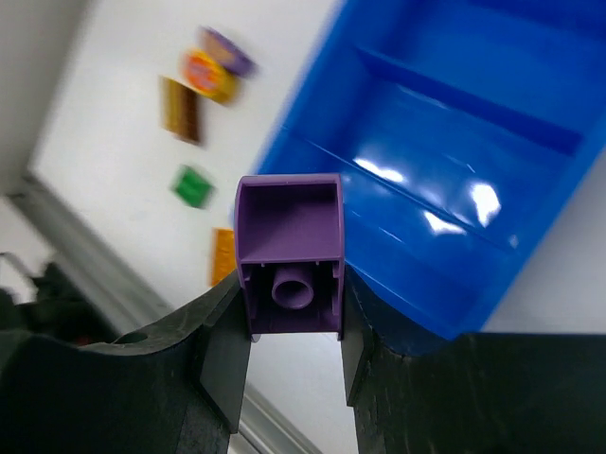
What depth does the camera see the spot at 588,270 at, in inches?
I'd estimate 10.4 inches.
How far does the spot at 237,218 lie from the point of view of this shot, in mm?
Around 113 millimeters.
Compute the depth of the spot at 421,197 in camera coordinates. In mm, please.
That's 315 millimeters.
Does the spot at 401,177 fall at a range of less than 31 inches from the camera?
Yes.
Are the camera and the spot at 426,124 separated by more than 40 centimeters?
No.
